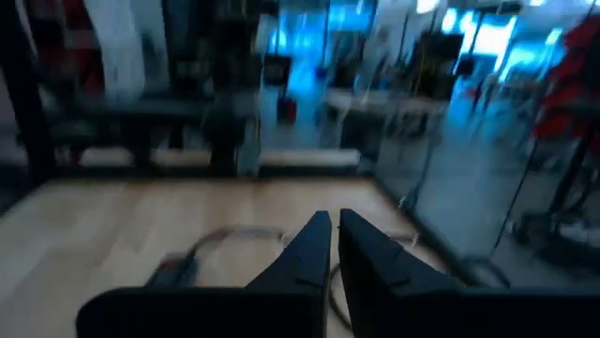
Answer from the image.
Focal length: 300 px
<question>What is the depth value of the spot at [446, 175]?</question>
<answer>~337 centimeters</answer>
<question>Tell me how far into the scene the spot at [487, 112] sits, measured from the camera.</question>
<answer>~389 centimeters</answer>
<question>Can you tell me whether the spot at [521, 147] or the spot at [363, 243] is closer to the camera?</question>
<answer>the spot at [363, 243]</answer>
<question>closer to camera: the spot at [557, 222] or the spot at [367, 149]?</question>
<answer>the spot at [557, 222]</answer>
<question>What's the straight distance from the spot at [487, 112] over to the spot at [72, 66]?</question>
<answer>~433 centimeters</answer>
